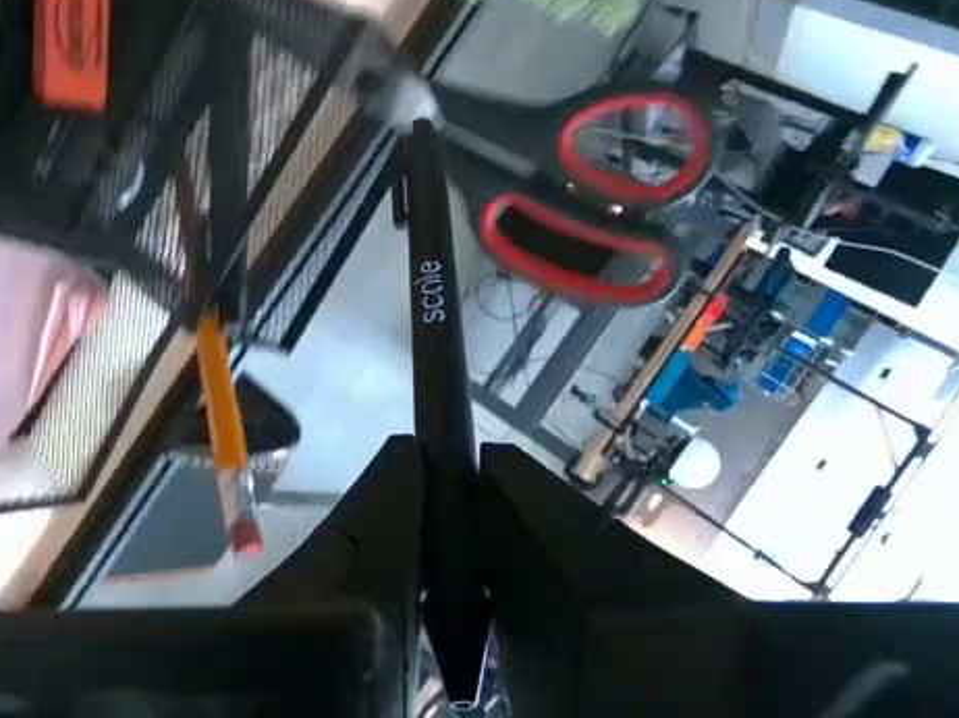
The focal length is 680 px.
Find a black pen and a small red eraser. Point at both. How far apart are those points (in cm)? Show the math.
Black pen: at (430, 345), depth ≈ 11.9 cm
Small red eraser: at (73, 19), depth ≈ 19.5 cm
Gap in the image plane ≈ 13.8 cm
Depth gap = 19.5 − 11.9 = 7.6 cm
Total distance = √(gap in the image plane² + depth gap²) = √(13.8² + 7.6²) = 15.8 cm
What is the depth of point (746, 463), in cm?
341.1
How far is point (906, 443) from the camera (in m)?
3.13
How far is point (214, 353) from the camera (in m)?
0.18
